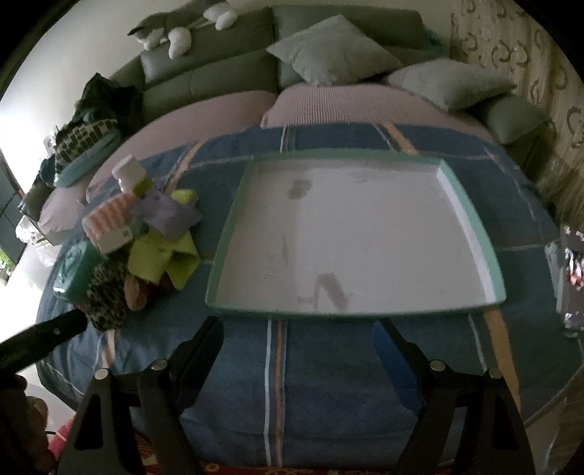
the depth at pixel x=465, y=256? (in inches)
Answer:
~8.1 inches
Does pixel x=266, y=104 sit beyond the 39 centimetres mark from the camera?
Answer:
yes
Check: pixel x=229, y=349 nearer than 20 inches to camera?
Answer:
yes
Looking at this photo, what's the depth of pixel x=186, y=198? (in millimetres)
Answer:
~294 millimetres
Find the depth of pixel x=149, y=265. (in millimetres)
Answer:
~210 millimetres
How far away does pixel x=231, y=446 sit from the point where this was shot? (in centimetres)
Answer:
~13.1 centimetres
